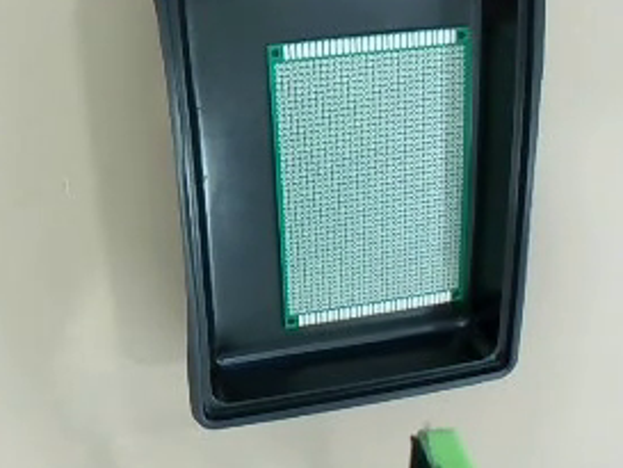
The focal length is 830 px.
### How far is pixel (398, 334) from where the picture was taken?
35.7 centimetres

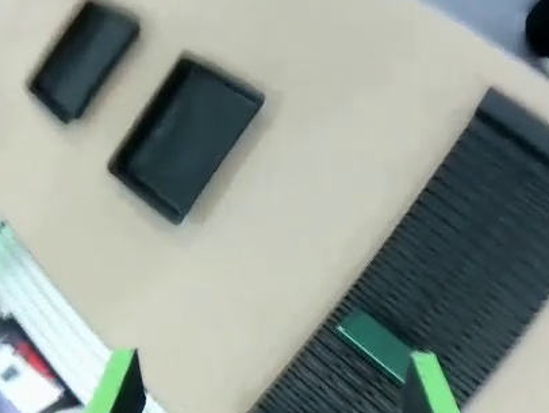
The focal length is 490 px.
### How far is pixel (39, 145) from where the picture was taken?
69.3 centimetres

